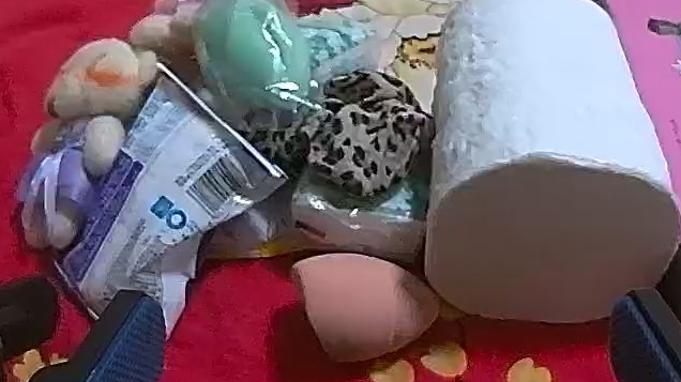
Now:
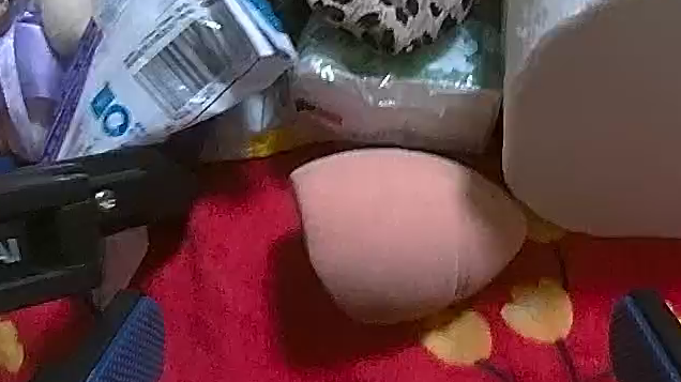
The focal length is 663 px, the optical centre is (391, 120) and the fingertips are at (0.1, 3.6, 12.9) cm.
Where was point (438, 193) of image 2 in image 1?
[385, 283]
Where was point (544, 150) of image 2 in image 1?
[449, 260]
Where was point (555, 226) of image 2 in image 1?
[458, 309]
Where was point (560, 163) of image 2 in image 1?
[460, 269]
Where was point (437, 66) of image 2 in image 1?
[387, 205]
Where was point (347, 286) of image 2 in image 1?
[330, 337]
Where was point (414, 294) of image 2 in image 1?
[368, 344]
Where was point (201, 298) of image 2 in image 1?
[223, 344]
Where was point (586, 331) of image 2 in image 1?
[475, 372]
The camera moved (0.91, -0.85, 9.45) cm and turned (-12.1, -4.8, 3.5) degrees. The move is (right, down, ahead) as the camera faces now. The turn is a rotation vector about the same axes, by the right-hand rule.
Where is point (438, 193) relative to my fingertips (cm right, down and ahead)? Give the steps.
In image 1: (385, 283)
Lens distortion: too large to triangulate
Depth by eye: about 13.9 cm
Right of the camera = (x - centre x) * depth / focal length = (438 - 391) * 13.9 / 663 = 1.0 cm
Down from the camera = (y - centre y) * depth / focal length = (193 - 120) * 13.9 / 663 = 1.5 cm
Offset = (right, down, depth) - fingertips = (1.0, 1.5, 13.9) - (0.1, 3.6, 12.9) = (0.9, -2.1, 1.0) cm
Is that point where the fingertips would close? maybe
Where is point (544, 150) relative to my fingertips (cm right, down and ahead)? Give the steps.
In image 1: (449, 260)
Lens distortion: too large to triangulate
Depth by eye: about 13.7 cm
Right of the camera = (x - centre x) * depth / focal length = (544 - 391) * 13.7 / 663 = 3.2 cm
Down from the camera = (y - centre y) * depth / focal length = (150 - 120) * 13.7 / 663 = 0.6 cm
Offset = (right, down, depth) - fingertips = (3.2, 0.6, 13.7) - (0.1, 3.6, 12.9) = (3.1, -3.0, 0.8) cm
Is that point where the fingertips would close? no
